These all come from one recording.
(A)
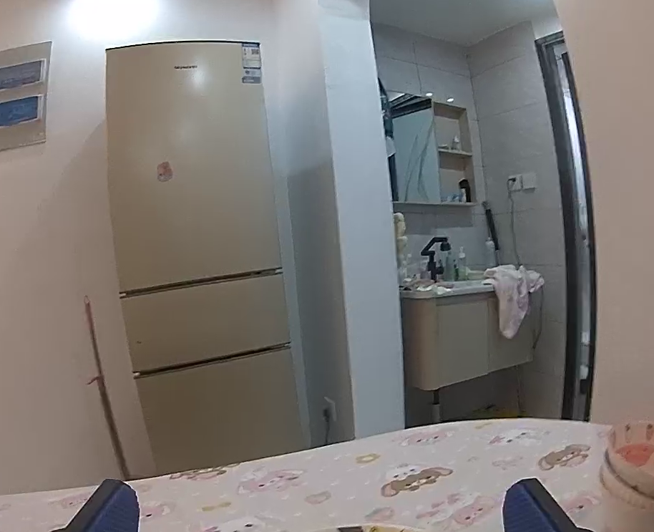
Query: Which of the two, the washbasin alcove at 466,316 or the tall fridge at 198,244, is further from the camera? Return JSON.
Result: {"result": "washbasin alcove"}
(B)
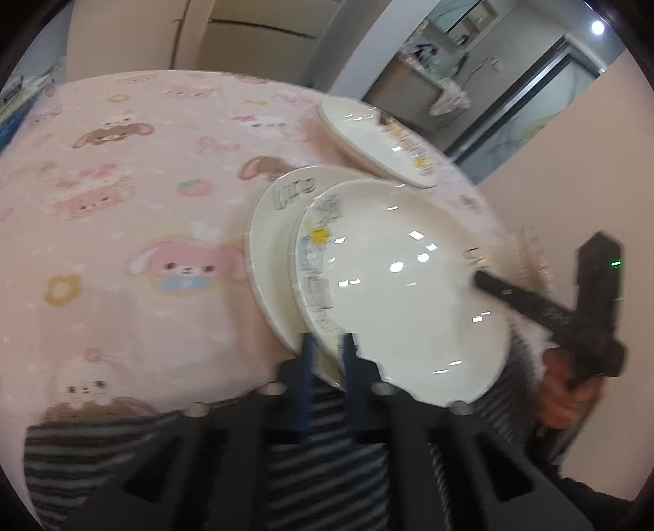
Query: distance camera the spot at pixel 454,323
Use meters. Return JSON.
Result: {"result_m": 0.19}
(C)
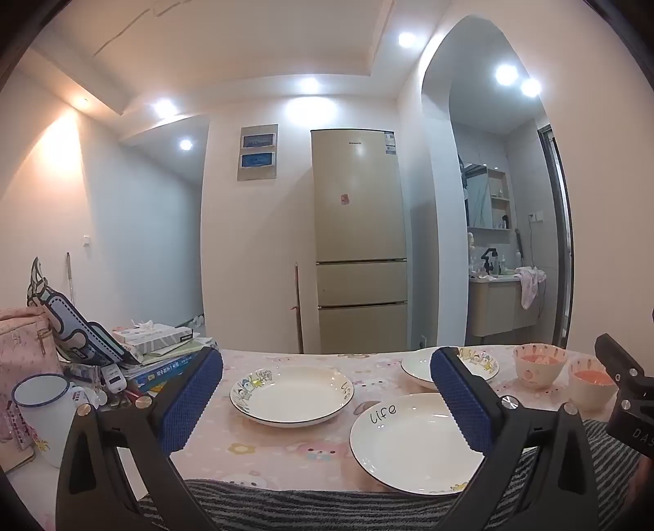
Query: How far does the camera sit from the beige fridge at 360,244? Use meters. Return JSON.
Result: {"result_m": 1.40}
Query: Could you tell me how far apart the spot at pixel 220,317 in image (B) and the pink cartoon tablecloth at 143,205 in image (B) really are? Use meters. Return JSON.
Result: {"result_m": 0.11}
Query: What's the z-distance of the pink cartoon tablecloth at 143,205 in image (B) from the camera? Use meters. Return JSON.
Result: {"result_m": 0.15}
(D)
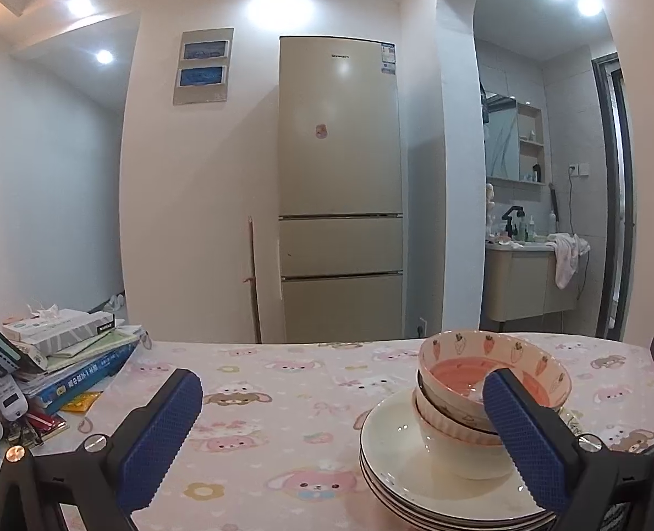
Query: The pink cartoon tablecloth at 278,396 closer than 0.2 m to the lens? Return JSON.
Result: {"result": false}
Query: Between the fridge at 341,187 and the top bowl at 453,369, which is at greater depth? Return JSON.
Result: {"result": "fridge"}
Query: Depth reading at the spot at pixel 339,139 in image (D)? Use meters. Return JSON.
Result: {"result_m": 1.34}
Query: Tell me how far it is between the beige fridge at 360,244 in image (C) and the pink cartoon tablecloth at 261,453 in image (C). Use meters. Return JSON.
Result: {"result_m": 1.24}
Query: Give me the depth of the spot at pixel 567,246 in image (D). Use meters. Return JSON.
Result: {"result_m": 1.61}
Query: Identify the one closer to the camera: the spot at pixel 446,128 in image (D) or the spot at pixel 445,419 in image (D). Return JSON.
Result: {"result": "spot at pixel 445,419 in image (D)"}
